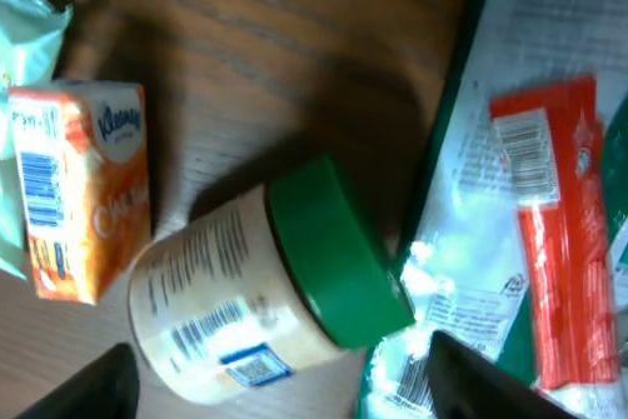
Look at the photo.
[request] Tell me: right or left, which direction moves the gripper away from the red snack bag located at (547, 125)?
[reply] left
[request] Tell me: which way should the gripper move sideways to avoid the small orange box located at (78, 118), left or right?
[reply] right
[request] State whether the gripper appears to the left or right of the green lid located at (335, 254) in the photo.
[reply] left
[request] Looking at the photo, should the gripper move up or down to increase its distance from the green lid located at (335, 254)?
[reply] down
